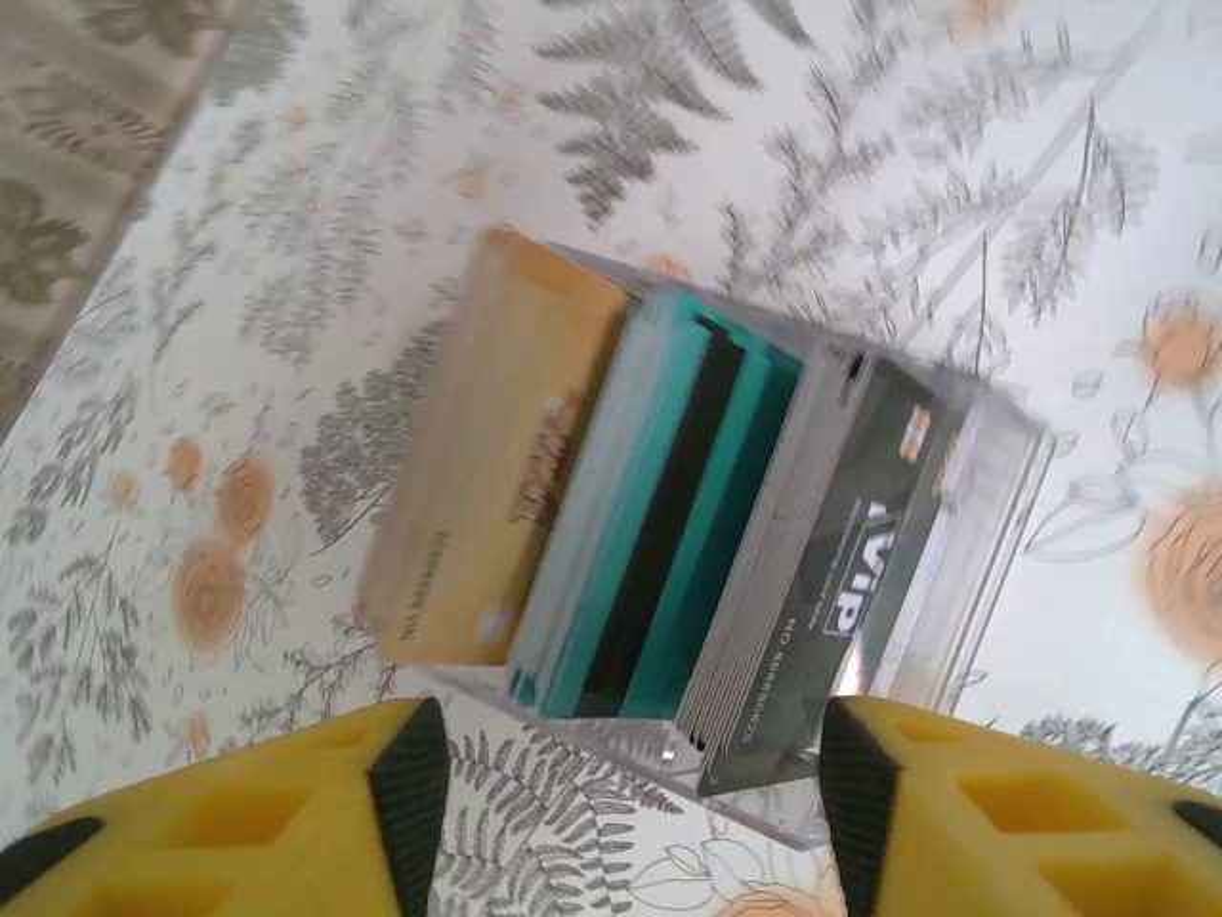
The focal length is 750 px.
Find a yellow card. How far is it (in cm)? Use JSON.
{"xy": [478, 478], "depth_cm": 15.9}
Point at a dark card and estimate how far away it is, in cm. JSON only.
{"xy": [860, 574], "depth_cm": 16.0}
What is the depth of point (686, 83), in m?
0.228
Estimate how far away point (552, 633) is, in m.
0.153
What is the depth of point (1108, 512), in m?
0.174
